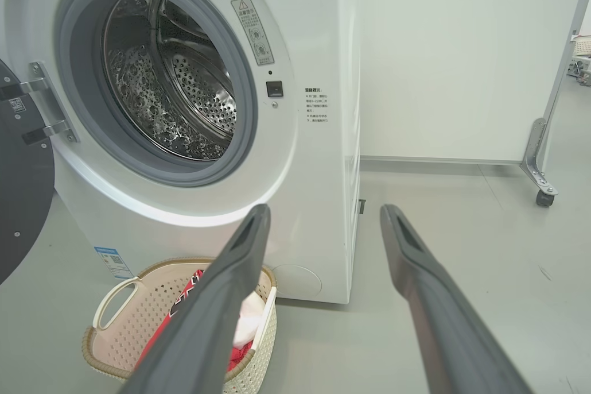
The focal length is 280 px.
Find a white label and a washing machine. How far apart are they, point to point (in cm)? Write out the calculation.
White label: pixel (119, 269), depth: about 66.9 cm
Washing machine: pixel (155, 96), depth: about 75.7 cm
Offset across the image: about 45.7 cm
Depth offset = 75.7 - 66.9 = 8.8 cm
Straight-line distance = sqrt(offset across the image^2 + depth offset^2) = sqrt(45.7^2 + 8.8^2) = 46.5 cm
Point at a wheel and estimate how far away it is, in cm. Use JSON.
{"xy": [545, 199], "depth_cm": 84.7}
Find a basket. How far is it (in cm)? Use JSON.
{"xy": [114, 340], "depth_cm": 47.2}
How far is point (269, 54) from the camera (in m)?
0.365
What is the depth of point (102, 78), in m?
0.497
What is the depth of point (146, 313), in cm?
54.9
